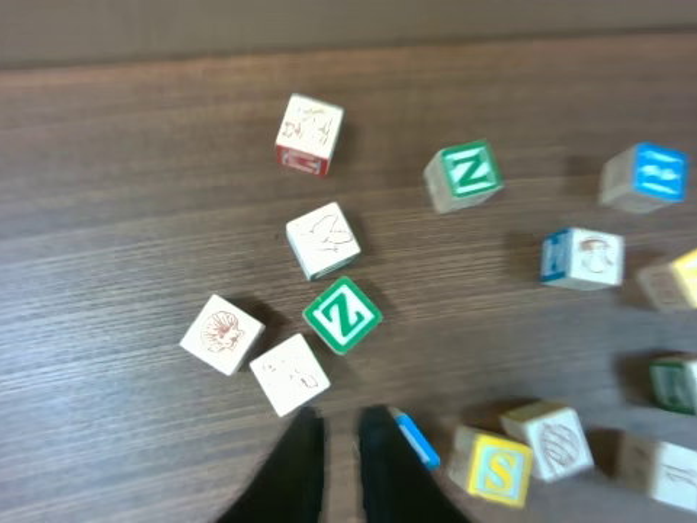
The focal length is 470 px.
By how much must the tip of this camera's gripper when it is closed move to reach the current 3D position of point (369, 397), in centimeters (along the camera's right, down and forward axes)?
(1.3, 4.2, 16.9)

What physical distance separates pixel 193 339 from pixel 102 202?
0.339 feet

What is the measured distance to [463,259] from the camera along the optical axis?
0.928 feet

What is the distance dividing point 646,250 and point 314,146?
0.218m

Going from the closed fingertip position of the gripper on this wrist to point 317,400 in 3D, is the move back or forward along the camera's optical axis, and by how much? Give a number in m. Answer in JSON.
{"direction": "forward", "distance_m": 0.166}

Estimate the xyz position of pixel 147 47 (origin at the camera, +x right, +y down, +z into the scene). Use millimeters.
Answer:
(-119, -126, 276)

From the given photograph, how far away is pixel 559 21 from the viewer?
30.6 cm

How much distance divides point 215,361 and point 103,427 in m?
0.078

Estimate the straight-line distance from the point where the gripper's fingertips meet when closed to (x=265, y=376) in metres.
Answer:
0.144

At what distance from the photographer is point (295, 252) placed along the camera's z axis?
0.259 metres

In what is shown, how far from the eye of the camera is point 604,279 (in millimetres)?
258

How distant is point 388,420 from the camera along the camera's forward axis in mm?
84

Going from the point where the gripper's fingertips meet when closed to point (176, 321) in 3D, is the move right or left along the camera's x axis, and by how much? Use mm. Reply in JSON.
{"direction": "left", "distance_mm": 94}

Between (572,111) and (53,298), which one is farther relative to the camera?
(572,111)

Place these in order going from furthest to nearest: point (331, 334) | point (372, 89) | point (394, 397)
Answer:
point (372, 89)
point (394, 397)
point (331, 334)

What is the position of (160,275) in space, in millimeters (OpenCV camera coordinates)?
(-106, 8, 264)

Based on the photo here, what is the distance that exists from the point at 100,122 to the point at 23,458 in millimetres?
188

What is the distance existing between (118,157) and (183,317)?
0.101m

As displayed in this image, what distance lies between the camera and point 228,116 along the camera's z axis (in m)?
0.284

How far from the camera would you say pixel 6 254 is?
0.845 ft

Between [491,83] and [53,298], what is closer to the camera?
[53,298]

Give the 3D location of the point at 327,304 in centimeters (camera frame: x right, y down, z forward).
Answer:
(-1.1, 2.2, 24.0)

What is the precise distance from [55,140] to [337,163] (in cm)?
16.4

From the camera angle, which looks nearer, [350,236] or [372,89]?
[350,236]

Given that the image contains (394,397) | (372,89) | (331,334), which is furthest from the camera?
(372,89)

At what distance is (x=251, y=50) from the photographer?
0.956 ft

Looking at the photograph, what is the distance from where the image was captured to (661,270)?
27.2 cm
